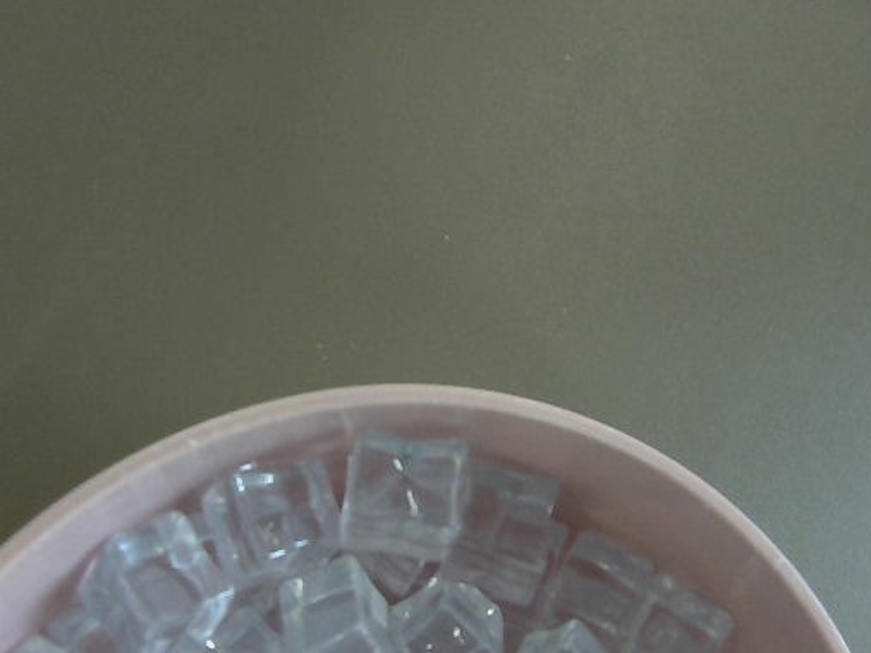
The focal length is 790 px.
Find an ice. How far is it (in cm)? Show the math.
Position in the image: (406, 494)
Edge pixels: (347, 487), (464, 504)
Size in pixels = √((464 - 347)² + (504 - 487)²) = 118 px
Actual size ≈ 2.6 cm
Distance = focal length × actual size / size in pixels = 790 × 2.6 / 118 = 17.4 cm
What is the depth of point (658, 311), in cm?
26.7
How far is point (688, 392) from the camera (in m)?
0.267
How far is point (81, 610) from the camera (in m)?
0.164
